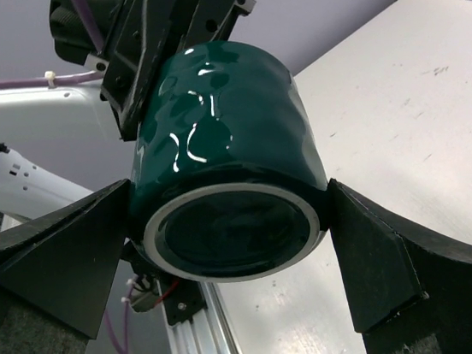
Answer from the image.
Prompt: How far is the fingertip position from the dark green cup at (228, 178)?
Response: 4.1 cm

